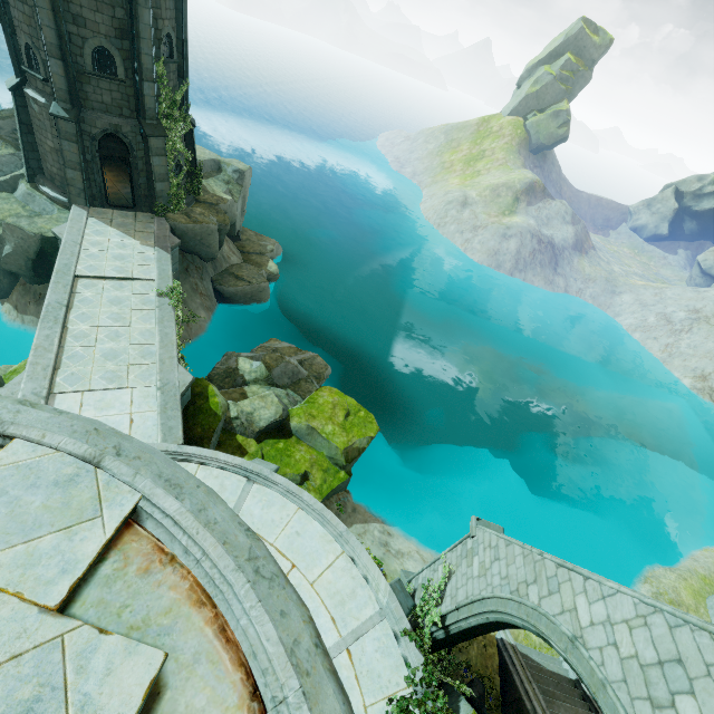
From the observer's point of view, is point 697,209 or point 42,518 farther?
point 697,209

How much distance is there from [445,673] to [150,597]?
1360cm

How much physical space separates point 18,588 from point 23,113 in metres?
23.9

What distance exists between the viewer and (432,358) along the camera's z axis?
37344 mm

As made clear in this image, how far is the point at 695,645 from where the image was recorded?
4180 millimetres

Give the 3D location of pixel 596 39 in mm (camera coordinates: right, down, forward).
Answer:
(35715, -47370, 53281)

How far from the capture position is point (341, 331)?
36.1 m

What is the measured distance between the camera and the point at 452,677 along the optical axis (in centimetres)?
1155

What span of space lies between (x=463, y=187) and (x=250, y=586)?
55.3m

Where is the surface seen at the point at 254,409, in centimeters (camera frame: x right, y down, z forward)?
(-427, 222, 1495)

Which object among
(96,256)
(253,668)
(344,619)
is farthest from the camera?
(96,256)

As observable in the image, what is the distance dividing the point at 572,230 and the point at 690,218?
1109 inches

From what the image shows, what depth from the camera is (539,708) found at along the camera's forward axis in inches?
407

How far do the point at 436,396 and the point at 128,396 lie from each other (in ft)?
84.4

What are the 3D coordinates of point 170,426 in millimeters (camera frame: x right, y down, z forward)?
(-5750, 2145, 10984)

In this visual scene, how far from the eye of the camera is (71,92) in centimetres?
1517

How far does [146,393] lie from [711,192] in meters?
80.5

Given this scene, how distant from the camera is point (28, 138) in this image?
17.3m

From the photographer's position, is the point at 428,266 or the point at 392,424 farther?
the point at 428,266

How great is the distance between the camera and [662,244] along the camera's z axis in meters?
58.5

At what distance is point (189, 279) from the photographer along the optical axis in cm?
2119

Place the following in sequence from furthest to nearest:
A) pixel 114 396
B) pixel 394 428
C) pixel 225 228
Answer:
1. pixel 394 428
2. pixel 225 228
3. pixel 114 396

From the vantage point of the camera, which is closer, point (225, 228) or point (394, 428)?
point (225, 228)
